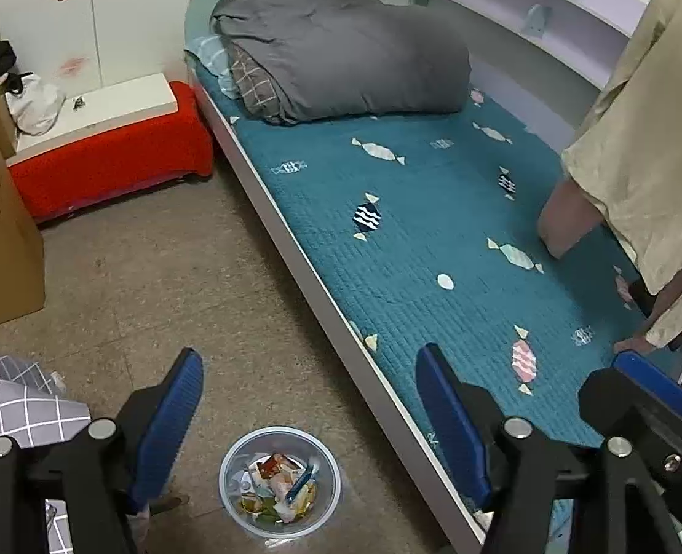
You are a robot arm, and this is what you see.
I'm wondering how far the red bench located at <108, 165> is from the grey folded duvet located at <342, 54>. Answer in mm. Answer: Best guess: 907 millimetres.
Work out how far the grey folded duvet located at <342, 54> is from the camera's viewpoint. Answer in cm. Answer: Roughly 100.3 centimetres from the viewpoint.
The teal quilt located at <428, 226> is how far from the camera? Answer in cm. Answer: Somewhere near 93.9 centimetres.
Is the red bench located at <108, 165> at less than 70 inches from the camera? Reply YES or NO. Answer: YES.
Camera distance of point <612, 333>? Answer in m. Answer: 0.838 metres, roughly.
